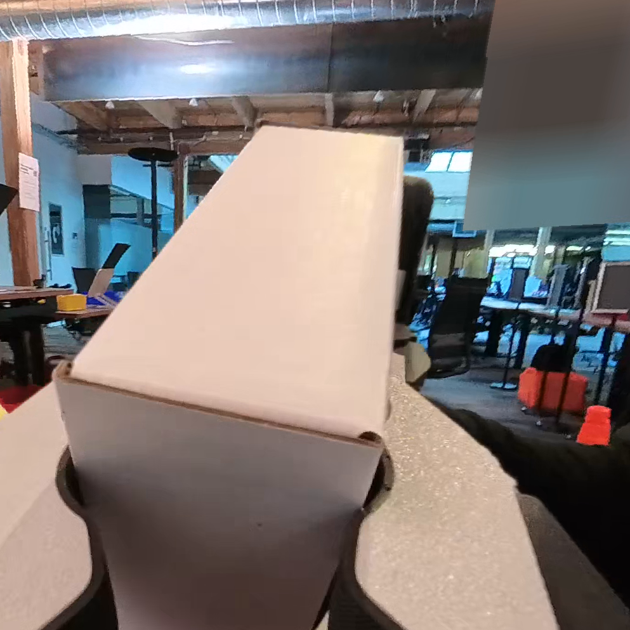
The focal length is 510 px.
<question>Depth of the shut white mailer box located at [248, 285] from the viewer, in cm?</question>
<answer>10.3cm</answer>
<question>Depth of point [460, 455] from the viewer, in cm?</question>
<answer>9.9cm</answer>
<question>Depth of point [138, 471] from the viewer, in cm?</question>
<answer>8.3cm</answer>
<question>Depth of point [132, 51] from the viewer, in cm?</question>
<answer>455.6cm</answer>
<question>Depth of point [384, 238] from the viewer, in cm?</question>
<answer>12.9cm</answer>
<question>Depth of point [581, 439] from the viewer, in cm?</question>
<answer>147.0cm</answer>
<question>How far from the camera would you say point [291, 78] is, in cm?</question>
<answer>454.4cm</answer>
